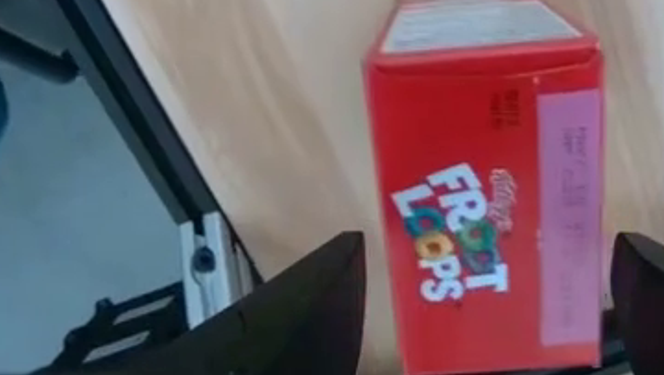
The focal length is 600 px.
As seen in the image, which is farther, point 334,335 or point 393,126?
point 393,126

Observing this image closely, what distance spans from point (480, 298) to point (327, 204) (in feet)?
0.46

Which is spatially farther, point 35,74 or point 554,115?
point 35,74

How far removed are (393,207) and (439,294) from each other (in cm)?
2.1

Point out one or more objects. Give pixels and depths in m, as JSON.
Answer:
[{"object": "red cereal box", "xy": [484, 181], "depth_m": 0.108}]

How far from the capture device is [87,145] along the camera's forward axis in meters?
1.15

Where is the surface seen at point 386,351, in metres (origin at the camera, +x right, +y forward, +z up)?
(0.027, 0.282, -0.077)

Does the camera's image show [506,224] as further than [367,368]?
No

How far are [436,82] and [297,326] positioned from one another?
5.1cm

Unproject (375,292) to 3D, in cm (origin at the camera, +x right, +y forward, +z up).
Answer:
(2.0, 27.0, -4.7)

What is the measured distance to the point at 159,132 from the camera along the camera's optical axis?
249mm

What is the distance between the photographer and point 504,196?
10.9cm

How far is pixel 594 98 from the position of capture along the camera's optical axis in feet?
0.32

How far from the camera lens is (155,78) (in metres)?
0.24

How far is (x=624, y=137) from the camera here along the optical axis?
224 millimetres

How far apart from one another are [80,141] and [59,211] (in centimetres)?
16.4

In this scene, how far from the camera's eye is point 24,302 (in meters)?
1.34

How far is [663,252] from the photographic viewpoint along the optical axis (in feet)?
0.29
